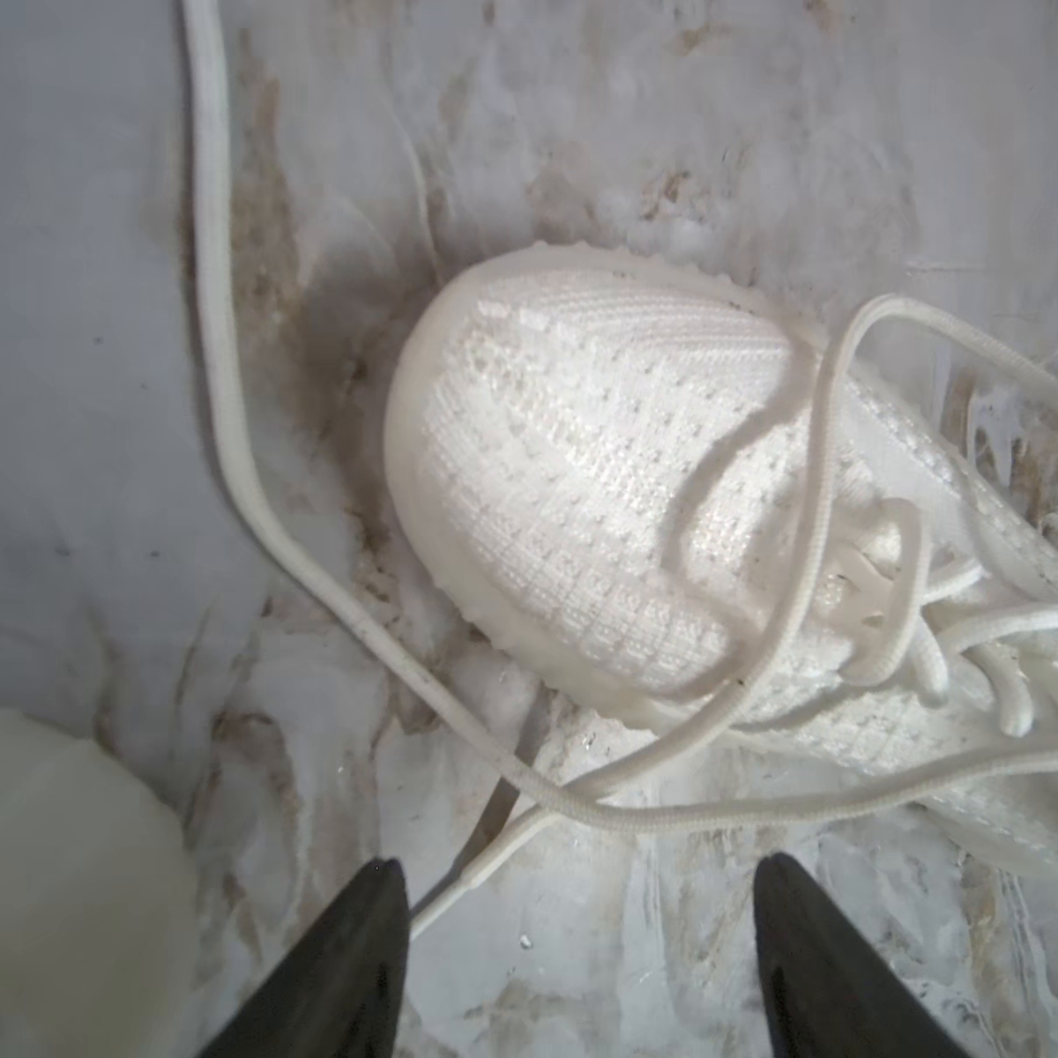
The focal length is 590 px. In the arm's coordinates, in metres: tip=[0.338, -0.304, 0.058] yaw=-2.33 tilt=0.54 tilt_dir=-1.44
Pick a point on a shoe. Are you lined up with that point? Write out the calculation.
Shoe: pixel (681, 504)
Where the gripper would land: (528, 800)
Gap right in the image ≈ 0.023 m
Gap up in the image ≈ 0.057 m
Image right, in the arm's axes = (cos(yaw), sin(yaw)) = (cos(-2.33), sin(-2.33)) = (-0.688, -0.725)
Image up, in the arm's axes = (-sin(yaw), cos(yaw)) = (0.725, -0.688)
Move = gap right × image right + gap up × image up = 0.023 × (-0.688, -0.725) + 0.057 × (0.725, -0.688) = (0.026, -0.056) m
Goal = tip + move = (0.338, -0.304) + (0.026, -0.056) = (0.364, -0.360) m
Length of the move = √(0.026² + (-0.056)²) = 0.062 m
Lined up (within 0.02 m)? 0.062 ≥ 0.02, so no
